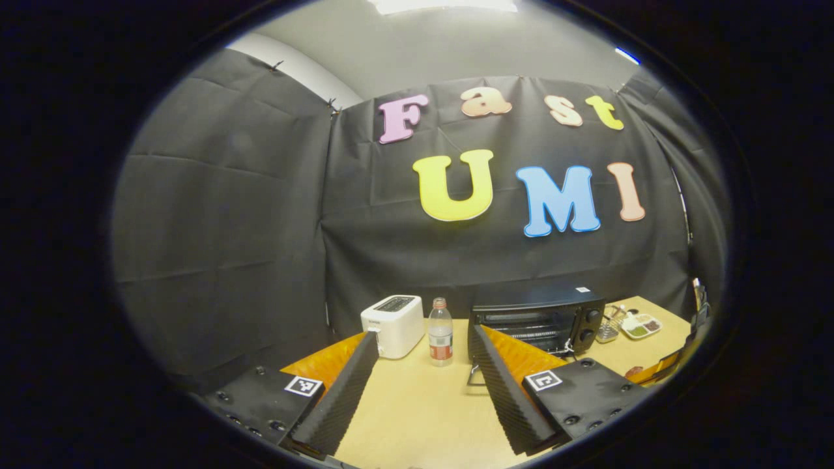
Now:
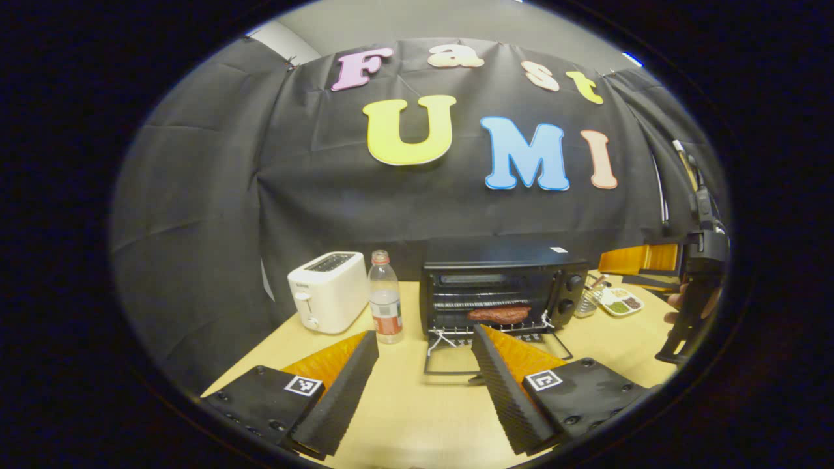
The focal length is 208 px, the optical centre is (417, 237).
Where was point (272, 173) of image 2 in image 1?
[335, 223]
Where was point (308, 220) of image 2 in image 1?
[371, 266]
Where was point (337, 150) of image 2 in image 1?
[394, 206]
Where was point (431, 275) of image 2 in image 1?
[478, 315]
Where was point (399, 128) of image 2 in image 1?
[446, 185]
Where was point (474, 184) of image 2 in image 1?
[514, 233]
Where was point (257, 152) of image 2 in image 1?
[319, 203]
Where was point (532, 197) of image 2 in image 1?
[566, 240]
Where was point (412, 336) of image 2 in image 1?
[459, 360]
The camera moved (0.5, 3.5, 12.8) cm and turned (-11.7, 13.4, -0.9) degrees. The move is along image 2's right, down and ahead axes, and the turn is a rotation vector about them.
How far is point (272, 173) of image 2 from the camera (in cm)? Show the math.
Same point in image 1: (335, 223)
Lens distortion: too large to triangulate
Estimated depth ≈ 69.8 cm
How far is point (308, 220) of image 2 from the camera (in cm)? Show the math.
Same point in image 1: (371, 266)
Lens distortion: too large to triangulate
Estimated depth ≈ 75.0 cm
